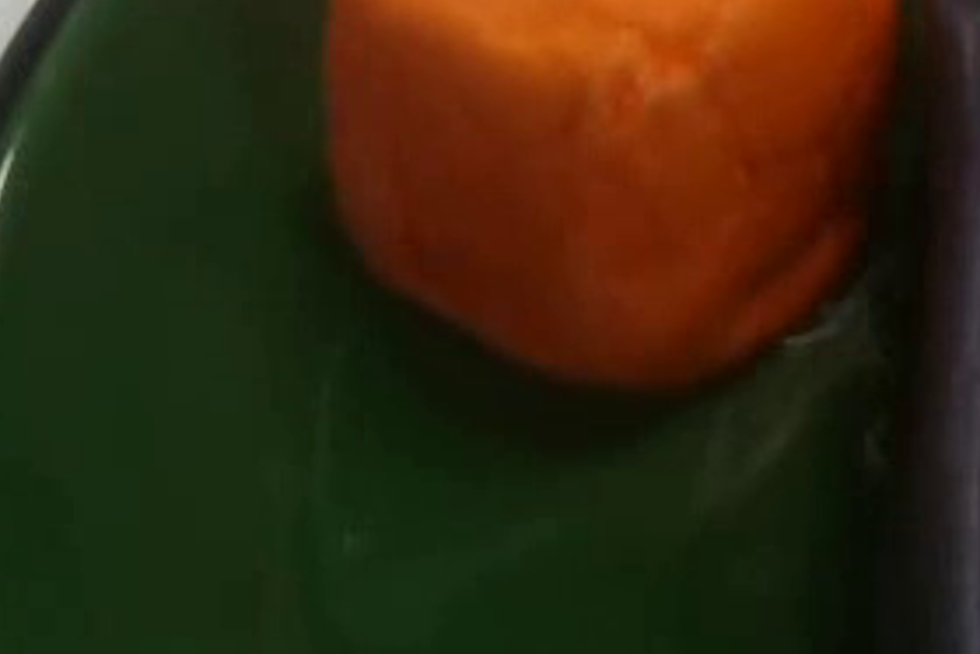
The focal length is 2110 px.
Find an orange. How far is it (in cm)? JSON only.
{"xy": [607, 43], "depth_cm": 21.0}
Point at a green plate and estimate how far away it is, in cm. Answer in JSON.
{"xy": [281, 620], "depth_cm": 22.7}
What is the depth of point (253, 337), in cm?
24.2
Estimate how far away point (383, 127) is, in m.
0.225
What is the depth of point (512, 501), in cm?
23.8
